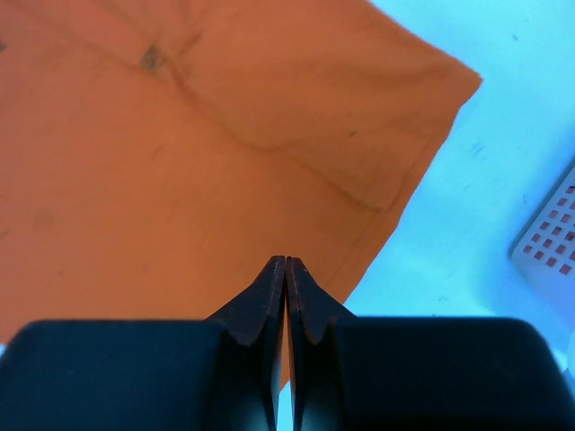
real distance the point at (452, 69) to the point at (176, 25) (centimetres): 18
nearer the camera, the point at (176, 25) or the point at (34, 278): point at (176, 25)
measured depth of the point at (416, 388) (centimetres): 3
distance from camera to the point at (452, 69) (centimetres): 23
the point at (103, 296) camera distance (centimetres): 25
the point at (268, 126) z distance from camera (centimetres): 23
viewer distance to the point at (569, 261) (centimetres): 23
